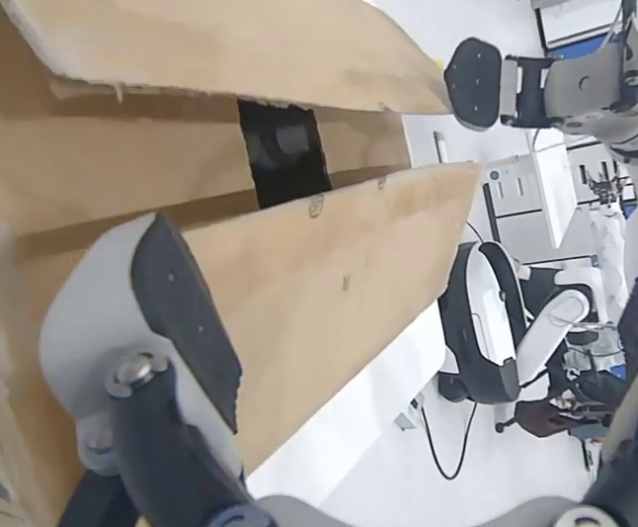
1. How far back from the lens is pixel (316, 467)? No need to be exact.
50 cm.
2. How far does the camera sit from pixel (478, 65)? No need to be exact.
29 cm.
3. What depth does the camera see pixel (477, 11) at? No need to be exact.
358 cm.
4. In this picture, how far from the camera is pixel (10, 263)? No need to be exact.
15 cm.
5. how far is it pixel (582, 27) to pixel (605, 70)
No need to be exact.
704 cm.
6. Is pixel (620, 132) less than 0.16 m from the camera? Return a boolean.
False
